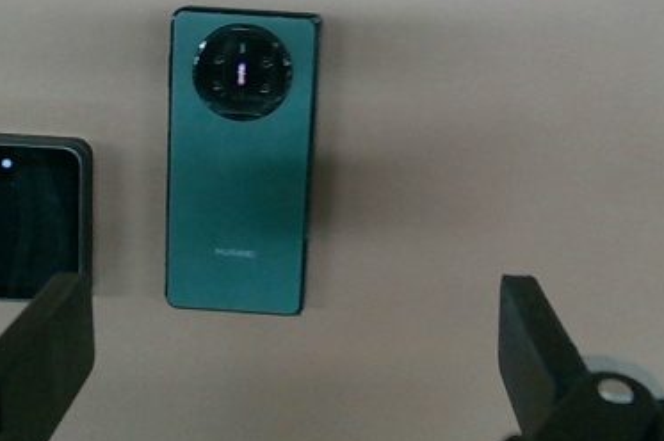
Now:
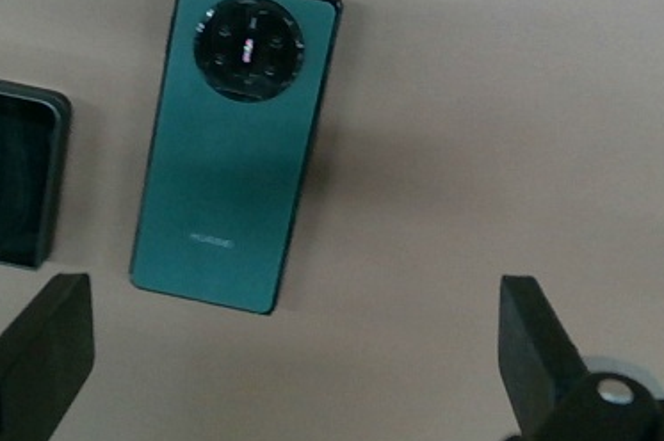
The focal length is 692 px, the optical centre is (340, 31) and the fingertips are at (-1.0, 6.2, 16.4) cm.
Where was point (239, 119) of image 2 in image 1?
[243, 137]
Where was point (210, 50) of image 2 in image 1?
[208, 79]
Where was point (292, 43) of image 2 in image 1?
[281, 62]
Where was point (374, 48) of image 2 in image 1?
[356, 57]
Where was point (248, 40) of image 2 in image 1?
[240, 64]
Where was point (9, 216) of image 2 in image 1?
[50, 258]
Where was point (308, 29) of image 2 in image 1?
[293, 46]
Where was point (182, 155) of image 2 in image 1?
[197, 178]
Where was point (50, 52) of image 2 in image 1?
[65, 103]
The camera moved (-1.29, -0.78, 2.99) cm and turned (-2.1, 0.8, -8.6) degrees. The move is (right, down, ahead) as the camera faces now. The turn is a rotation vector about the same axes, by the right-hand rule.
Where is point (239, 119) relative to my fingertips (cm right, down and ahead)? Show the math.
Same point in image 1: (243, 137)
Lens distortion: small
Corrected for the turn = (243, 137) rotated by (2.1, -0.8, 8.6) degrees = (221, 95)
Parallax in y = 95 - 119 = -24 px
Pixels from centre = 95 - 31 = 64 px
Depth = (focal length * move down - pixels from centre * move ahead) / parallax = (692 * (-0.78) - 64 * 2.99) / (-24) = (-539.76 - 191.36) / (-24) = -731.12 / (-24) = 30.5 cm
Right of the camera = (x - centre x) * depth / focal length = (239 - 340) * 30.5 / 692 = -4.5 cm
Down from the camera = (y - centre y) * depth / focal length = (119 - 31) * 30.5 / 692 = 3.9 cm
Offset = (right, down, depth) - fingertips = (-4.5, 3.9, 30.5) - (-1.0, 6.2, 16.4) = (-3.5, -2.3, 14.1) cm
Would the fingertips close on that exact spot? no
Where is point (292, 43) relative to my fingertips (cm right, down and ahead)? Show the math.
Same point in image 1: (281, 62)
Lens distortion: small
Corrected for the turn = (281, 62) rotated by (2.1, -0.8, 8.6) degrees = (269, 27)
Parallax in x = 269 - 292 = -23 px
Pixels from centre = 269 - 340 = -71 px
Depth = (focal length * move right - pixels from centre * move ahead) / parallax = (692 * (-1.29) - (-71) * 2.99) / (-23) = (-892.68 - (-212.29)) / (-23) = -680.39 / (-23) = 29.6 cm
Right of the camera = (x - centre x) * depth / focal length = (292 - 340) * 29.6 / 692 = -2.1 cm
Down from the camera = (y - centre y) * depth / focal length = (43 - 31) * 29.6 / 692 = 0.5 cm
Offset = (right, down, depth) - fingertips = (-2.1, 0.5, 29.6) - (-1.0, 6.2, 16.4) = (-1.1, -5.7, 13.2) cm
Would the fingertips close on that exact spot? no
